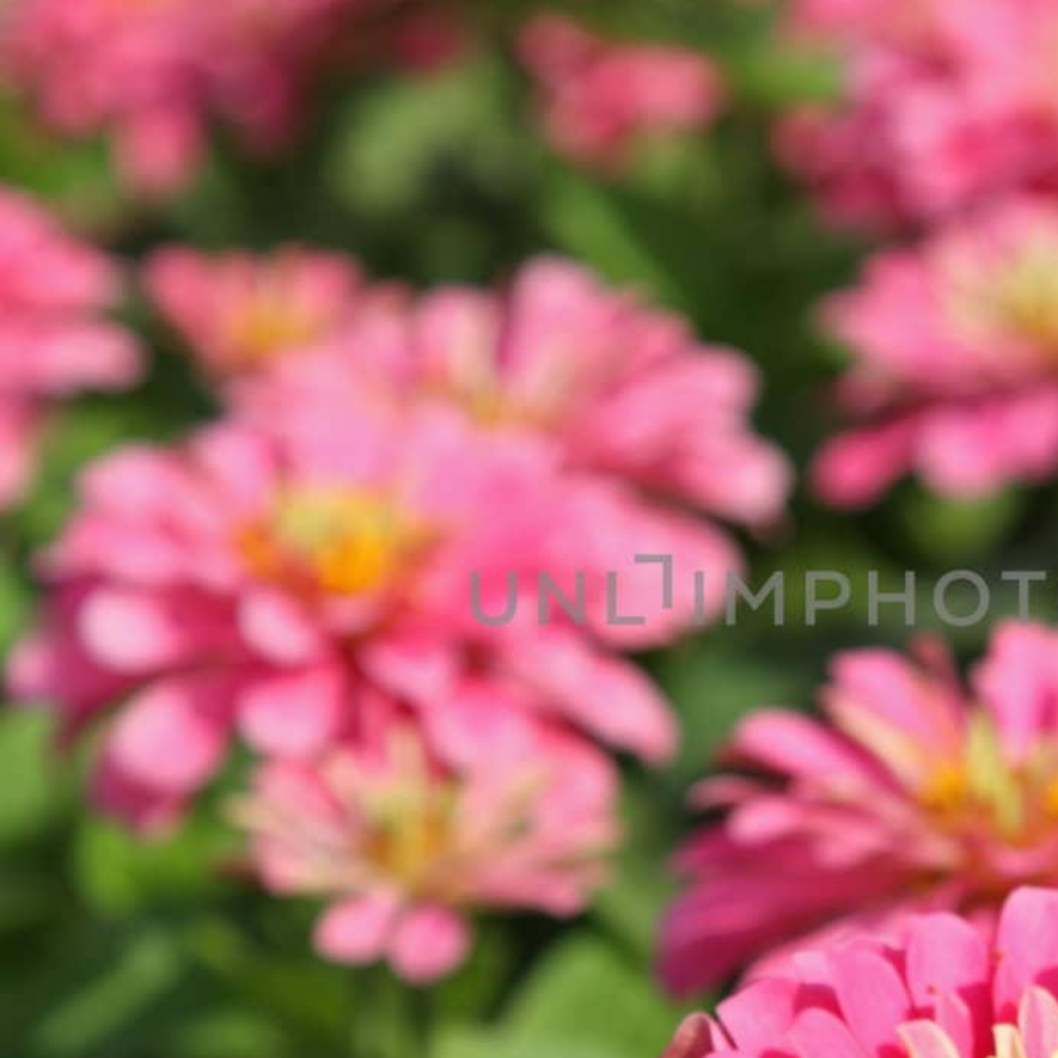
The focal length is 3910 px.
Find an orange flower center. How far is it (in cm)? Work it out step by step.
Location: (335, 541)
Opposite edges: (240, 540), (431, 541)
Size in the image = √((431 - 240)² + (541 - 540)²) = 191 px
Physical size ≈ 2.2 cm
Distance = focal length · physical size / size in the image = 3910 · 2.2 / 191 = 45.0 cm
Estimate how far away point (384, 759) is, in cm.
44.1
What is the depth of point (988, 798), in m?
0.388
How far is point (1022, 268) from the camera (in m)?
0.543
